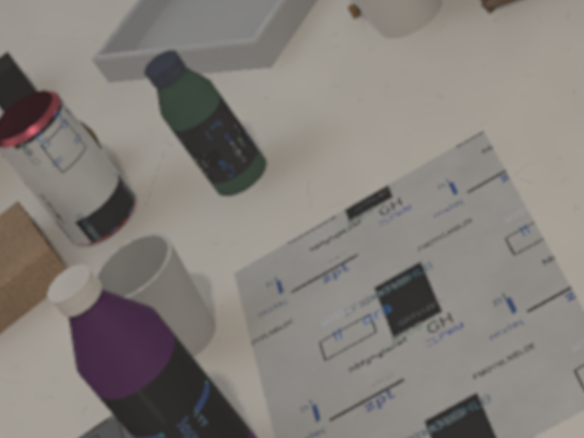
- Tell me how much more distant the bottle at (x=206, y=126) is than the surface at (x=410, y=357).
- ~0.20 m.
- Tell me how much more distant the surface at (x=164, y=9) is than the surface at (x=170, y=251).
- ~0.46 m.
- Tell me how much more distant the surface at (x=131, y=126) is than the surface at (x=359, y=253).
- ~0.31 m.
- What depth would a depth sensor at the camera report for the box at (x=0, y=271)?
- ~1.32 m.
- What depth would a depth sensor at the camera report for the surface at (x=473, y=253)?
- ~1.09 m.
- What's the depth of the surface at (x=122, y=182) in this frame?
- ~1.34 m.
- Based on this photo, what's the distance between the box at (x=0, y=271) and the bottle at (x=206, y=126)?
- ~0.22 m.
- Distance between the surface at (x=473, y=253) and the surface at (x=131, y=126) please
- ~0.47 m.
